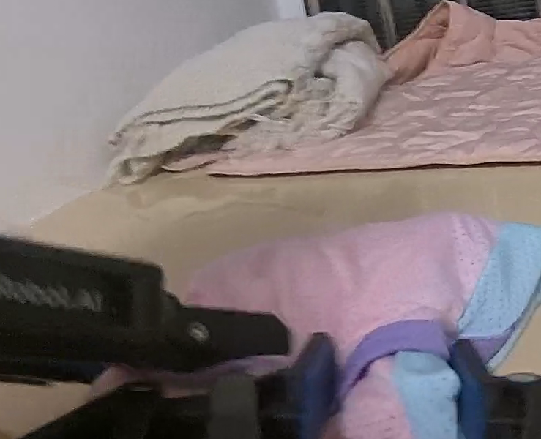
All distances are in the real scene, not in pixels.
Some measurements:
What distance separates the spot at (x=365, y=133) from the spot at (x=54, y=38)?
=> Around 0.434 meters
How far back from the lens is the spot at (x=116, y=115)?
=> Around 0.735 meters
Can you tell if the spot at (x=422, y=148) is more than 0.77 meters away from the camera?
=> No
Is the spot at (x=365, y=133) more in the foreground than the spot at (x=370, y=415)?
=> No
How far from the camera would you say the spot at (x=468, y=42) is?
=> Around 0.764 meters
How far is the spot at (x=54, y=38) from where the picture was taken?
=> Around 0.643 meters
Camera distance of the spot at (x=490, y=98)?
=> Around 0.512 meters
